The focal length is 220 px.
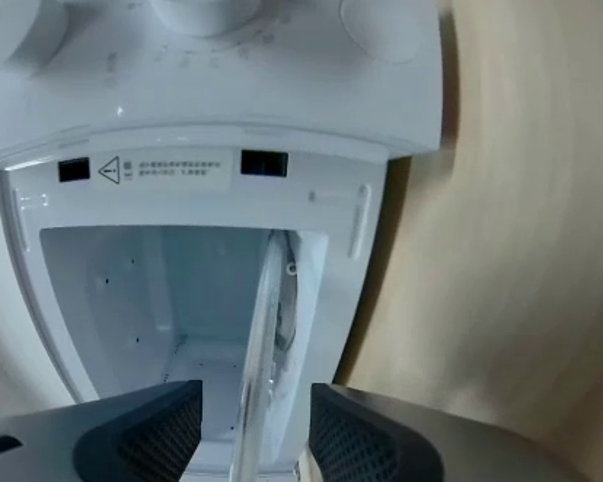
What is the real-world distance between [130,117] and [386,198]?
150mm

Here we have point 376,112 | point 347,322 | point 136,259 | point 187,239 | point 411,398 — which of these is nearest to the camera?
point 376,112

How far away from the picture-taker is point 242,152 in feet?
0.343

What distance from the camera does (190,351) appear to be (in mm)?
354

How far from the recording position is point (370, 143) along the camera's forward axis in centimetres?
9.7

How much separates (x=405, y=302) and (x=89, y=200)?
189 millimetres

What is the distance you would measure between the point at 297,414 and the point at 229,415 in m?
0.173

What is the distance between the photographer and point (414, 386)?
0.343 ft

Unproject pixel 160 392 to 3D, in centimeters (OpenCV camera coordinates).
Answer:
(-4.9, 5.3, 5.6)

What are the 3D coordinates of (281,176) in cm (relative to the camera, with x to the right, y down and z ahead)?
(-0.9, -3.3, 11.2)

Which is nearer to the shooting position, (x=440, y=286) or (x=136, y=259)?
(x=440, y=286)

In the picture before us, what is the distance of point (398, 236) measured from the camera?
0.461ft

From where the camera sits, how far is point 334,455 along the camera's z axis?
6.0 cm

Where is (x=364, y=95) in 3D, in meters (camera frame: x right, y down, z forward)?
(0.025, -0.056, 0.080)

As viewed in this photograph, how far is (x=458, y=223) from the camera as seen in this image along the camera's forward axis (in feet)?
0.329

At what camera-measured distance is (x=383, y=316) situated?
5.53 inches

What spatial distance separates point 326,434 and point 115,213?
0.146m

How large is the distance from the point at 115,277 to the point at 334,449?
0.266 m

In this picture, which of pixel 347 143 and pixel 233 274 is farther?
pixel 233 274

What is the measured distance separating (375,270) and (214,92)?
0.463ft

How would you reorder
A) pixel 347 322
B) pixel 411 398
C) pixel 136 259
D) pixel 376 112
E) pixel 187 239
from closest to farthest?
pixel 376 112 < pixel 411 398 < pixel 347 322 < pixel 136 259 < pixel 187 239

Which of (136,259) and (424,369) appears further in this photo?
(136,259)

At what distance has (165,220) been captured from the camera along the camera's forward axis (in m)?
0.101
